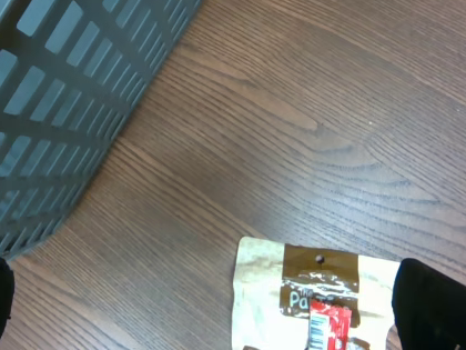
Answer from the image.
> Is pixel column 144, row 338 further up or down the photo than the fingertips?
Down.
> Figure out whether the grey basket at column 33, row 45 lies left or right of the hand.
Left.
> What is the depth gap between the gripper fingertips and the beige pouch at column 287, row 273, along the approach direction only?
18.4 centimetres.
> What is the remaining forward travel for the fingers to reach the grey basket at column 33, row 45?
9.3 centimetres.
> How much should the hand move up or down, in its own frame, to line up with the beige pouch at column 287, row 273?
18.2 centimetres down.
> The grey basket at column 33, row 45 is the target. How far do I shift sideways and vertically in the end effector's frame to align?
7.3 centimetres left, 4.4 centimetres up.
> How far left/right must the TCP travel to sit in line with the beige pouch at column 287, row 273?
8.4 centimetres right.
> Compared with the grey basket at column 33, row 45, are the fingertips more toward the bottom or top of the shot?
Bottom.
